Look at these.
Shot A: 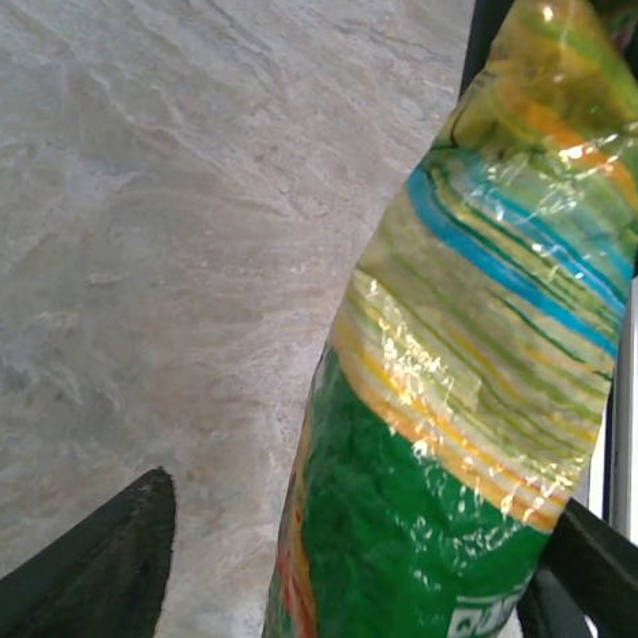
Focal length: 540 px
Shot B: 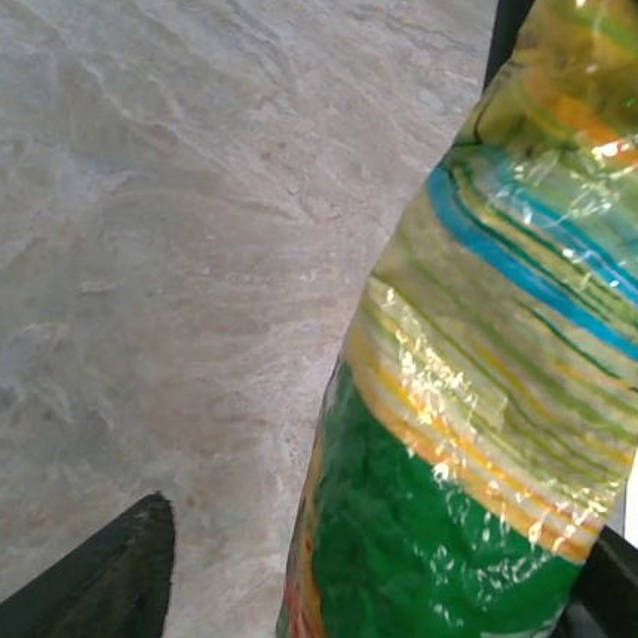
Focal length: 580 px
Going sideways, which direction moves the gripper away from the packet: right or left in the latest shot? left
